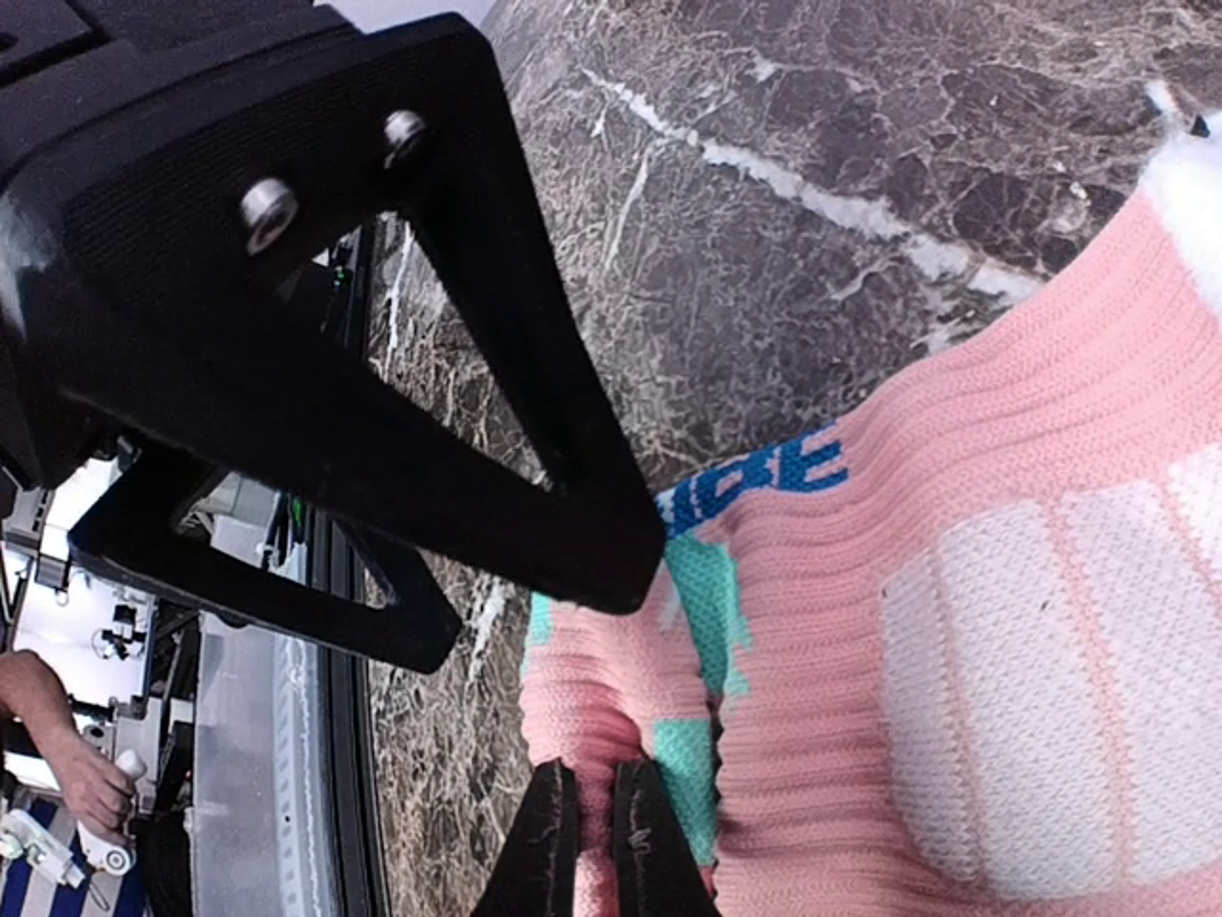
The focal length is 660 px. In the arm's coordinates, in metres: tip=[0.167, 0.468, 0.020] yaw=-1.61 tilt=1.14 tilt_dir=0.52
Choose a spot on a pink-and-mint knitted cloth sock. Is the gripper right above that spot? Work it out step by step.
Pink-and-mint knitted cloth sock: pixel (936, 612)
Spot straight below the gripper: (662, 786)
Offset right in the picture ≈ 0.055 m
Offset up in the picture ≈ 0.019 m
Picture right, in the arm's axes = (cos(yaw), sin(yaw)) = (cos(-1.61), sin(-1.61)) = (-0.039, -0.999)
Picture up, in the arm's axes = (-sin(yaw), cos(yaw)) = (0.999, -0.039)
Move = offset right × picture right + offset up × picture up = 0.055 × (-0.039, -0.999) + 0.019 × (0.999, -0.039) = (0.017, -0.056) m
Goal = tip + move = (0.167, 0.468) + (0.017, -0.056) = (0.184, 0.412) m
Length of the move = √(0.017² + (-0.056)²) = 0.059 m
Lined up (within 0.02 m)? 0.059 ≥ 0.02, so no
